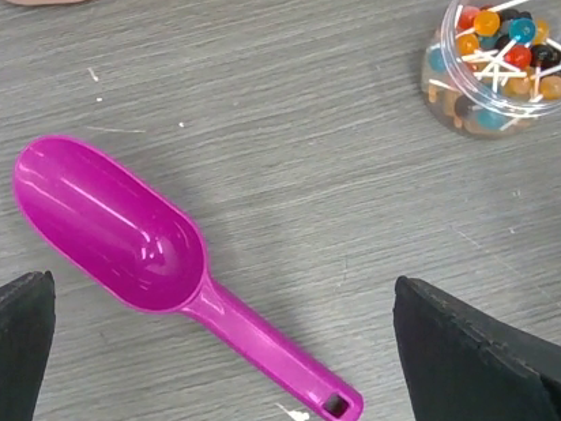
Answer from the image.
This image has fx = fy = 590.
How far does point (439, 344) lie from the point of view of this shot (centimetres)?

approx. 11.9cm

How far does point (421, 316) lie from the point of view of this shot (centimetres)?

approx. 13.1cm

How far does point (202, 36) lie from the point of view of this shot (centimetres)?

approx. 37.8cm

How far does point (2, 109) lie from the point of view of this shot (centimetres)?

approx. 36.5cm

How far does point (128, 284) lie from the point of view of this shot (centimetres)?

approx. 32.1cm

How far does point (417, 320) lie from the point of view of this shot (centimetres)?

approx. 13.3cm

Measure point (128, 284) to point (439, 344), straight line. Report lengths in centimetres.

approx. 23.3cm

